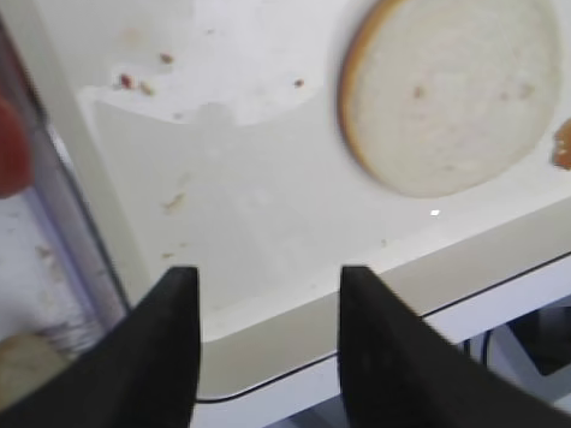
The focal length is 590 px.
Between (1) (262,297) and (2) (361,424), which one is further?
(1) (262,297)

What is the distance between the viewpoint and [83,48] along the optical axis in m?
0.18

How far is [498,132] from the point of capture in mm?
249

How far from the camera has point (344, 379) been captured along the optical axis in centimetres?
11.6

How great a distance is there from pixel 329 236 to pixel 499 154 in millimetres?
80

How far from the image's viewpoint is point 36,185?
0.20 meters

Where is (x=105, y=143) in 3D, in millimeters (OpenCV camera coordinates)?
(-61, -24, 198)

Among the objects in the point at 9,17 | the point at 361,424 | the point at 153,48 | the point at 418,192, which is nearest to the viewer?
the point at 361,424

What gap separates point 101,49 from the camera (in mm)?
182

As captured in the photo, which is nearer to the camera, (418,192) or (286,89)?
(286,89)

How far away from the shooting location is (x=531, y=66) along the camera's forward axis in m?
0.24

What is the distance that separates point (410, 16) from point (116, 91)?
0.360 feet

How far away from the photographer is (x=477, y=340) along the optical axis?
503 millimetres

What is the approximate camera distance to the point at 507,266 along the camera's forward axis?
277mm

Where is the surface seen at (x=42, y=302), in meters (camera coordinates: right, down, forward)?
(-0.091, 0.033, 0.222)

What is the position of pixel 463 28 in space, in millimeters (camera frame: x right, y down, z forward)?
(68, -71, 224)

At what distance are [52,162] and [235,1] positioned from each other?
0.08 m

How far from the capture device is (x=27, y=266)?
0.21 metres

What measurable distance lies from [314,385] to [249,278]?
0.277ft

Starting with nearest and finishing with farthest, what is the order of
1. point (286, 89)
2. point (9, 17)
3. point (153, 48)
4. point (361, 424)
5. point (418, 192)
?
1. point (361, 424)
2. point (9, 17)
3. point (153, 48)
4. point (286, 89)
5. point (418, 192)

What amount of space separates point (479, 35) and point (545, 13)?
28mm

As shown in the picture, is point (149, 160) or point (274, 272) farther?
point (274, 272)

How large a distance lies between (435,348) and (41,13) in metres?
0.15
